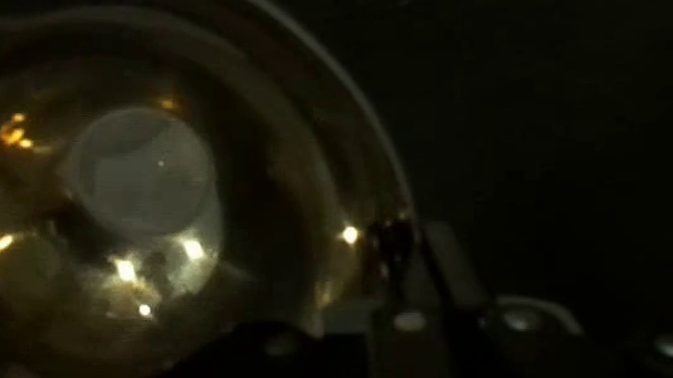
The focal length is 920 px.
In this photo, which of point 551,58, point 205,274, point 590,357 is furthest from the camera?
point 551,58

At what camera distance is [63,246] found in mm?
210

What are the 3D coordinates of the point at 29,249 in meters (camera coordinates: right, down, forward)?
(-0.071, 0.014, 0.208)

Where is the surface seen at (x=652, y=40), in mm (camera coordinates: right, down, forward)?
(105, -50, 325)

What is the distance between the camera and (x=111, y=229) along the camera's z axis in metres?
0.212

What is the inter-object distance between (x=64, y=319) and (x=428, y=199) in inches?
6.85

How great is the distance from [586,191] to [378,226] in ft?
0.630

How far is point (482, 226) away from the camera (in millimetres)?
352

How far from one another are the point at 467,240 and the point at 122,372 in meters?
0.180

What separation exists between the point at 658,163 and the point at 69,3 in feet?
0.768

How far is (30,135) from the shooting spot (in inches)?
7.84

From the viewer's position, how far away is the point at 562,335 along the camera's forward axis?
0.430 ft

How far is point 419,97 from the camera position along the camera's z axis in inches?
13.24

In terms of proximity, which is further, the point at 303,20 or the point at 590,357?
the point at 303,20

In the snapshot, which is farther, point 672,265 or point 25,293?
point 672,265

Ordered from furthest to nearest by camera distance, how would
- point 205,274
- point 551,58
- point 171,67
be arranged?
point 551,58, point 205,274, point 171,67

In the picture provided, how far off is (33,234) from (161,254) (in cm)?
3.0

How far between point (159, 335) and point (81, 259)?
0.026m

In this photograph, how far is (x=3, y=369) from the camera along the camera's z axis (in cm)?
20.2

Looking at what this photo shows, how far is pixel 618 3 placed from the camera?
32.1 centimetres

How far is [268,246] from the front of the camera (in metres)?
0.205

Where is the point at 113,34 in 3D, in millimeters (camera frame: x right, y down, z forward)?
(-45, -31, 183)

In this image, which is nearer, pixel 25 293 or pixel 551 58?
pixel 25 293
